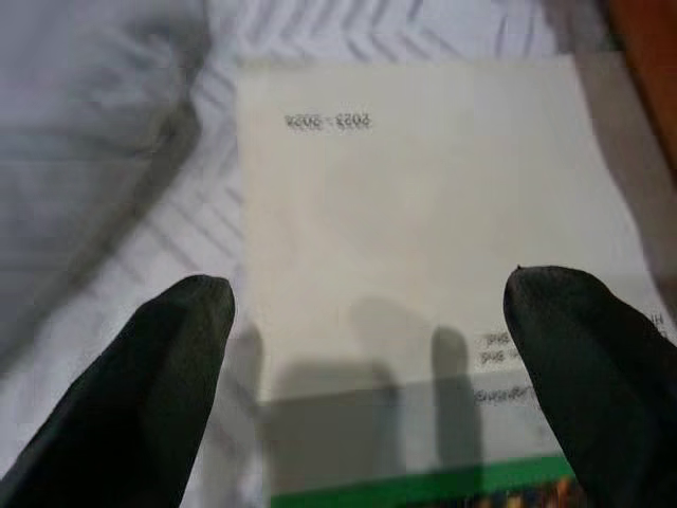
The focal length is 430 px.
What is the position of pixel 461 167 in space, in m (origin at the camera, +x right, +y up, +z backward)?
(0.050, 0.035, -0.174)

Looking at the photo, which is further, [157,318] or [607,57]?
[607,57]

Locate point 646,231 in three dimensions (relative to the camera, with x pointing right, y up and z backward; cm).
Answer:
(12.7, 0.9, -17.5)

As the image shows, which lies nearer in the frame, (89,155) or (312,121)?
(89,155)

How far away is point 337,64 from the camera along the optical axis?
0.603ft

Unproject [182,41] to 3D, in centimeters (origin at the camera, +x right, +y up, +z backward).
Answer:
(-6.2, 8.3, -16.5)

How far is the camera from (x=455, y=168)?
0.174 meters

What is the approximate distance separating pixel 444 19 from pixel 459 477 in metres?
0.193

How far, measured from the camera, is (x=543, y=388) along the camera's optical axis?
3.33 inches

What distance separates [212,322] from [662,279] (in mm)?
177

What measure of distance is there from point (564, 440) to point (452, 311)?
83mm

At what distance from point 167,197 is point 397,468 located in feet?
0.422

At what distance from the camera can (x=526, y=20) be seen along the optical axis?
19.9 centimetres

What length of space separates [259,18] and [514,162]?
128 millimetres

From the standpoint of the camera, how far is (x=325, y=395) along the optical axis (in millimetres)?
149

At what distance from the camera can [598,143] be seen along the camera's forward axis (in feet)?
0.601

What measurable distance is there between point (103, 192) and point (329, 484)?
122mm

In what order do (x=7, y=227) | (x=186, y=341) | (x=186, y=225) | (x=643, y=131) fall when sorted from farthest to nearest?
(x=643, y=131)
(x=186, y=225)
(x=7, y=227)
(x=186, y=341)

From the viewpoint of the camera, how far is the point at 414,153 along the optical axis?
17.4 cm

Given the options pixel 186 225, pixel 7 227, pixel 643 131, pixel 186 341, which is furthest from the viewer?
pixel 643 131

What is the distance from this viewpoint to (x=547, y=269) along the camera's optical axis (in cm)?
8.9

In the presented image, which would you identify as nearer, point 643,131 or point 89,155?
point 89,155

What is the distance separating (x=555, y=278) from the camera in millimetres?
84
